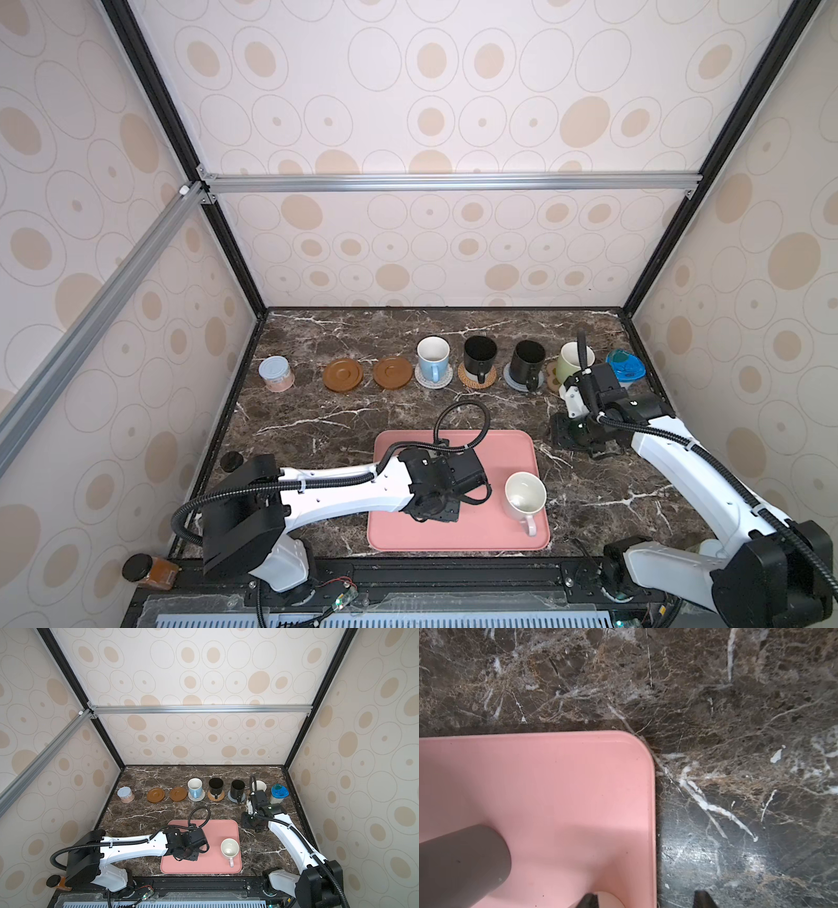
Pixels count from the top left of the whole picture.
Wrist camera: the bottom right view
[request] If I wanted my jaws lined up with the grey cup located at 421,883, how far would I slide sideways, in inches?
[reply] 7.0 in left
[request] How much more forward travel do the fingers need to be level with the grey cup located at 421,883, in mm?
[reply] ~60 mm
